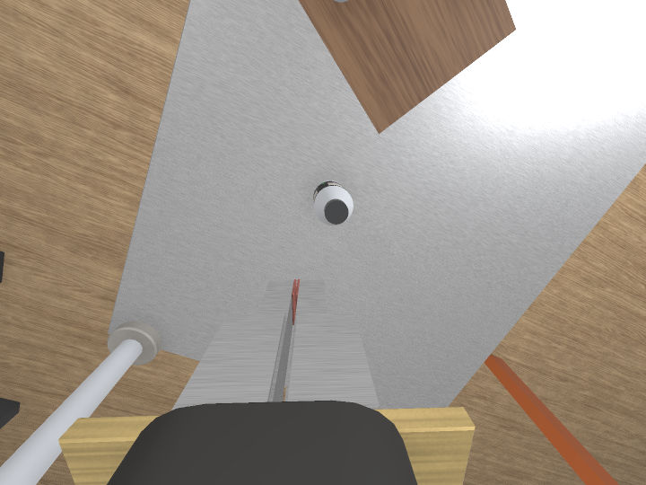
Q: what depth is the point at (581, 145) at
(A) 0.287 m
(B) 0.645 m
(C) 0.966 m
(D) 0.430 m
A: D
Q: what depth is the bottle at (332, 203) at
(A) 0.316 m
(B) 0.691 m
A: A
Q: what depth is the point at (463, 95) at
(A) 0.713 m
(B) 0.396 m
(C) 2.314 m
(D) 1.285 m
A: B
Q: what depth is the point at (253, 94) at
(A) 0.708 m
(B) 0.381 m
(C) 0.205 m
(D) 1.316 m
A: B
Q: what depth is the point at (37, 215) at
(A) 1.030 m
(B) 9.277 m
(C) 2.144 m
(D) 4.459 m
A: A
Q: what depth is the point at (313, 260) at
(A) 0.474 m
(B) 0.828 m
(C) 1.446 m
A: A
Q: The point at (628, 284) — depth?
(A) 0.800 m
(B) 2.080 m
(C) 1.290 m
A: C
Q: how far away is the point at (411, 279) from the camera in this shot
(A) 0.765 m
(B) 0.324 m
(C) 0.498 m
A: C
